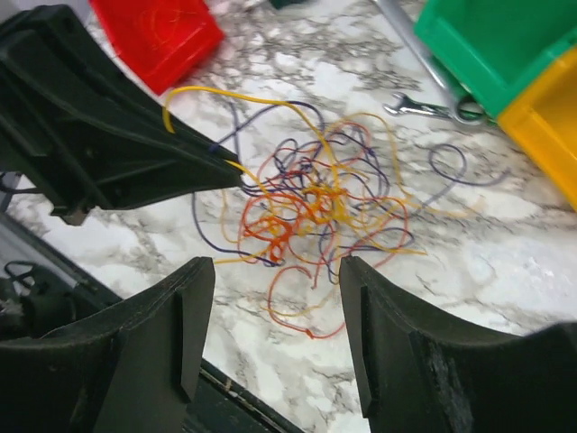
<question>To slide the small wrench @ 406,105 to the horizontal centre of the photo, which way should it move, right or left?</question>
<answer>left</answer>
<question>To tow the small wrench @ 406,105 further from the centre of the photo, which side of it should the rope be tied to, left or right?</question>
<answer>right</answer>
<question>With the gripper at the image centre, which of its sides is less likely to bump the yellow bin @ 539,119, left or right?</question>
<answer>left</answer>
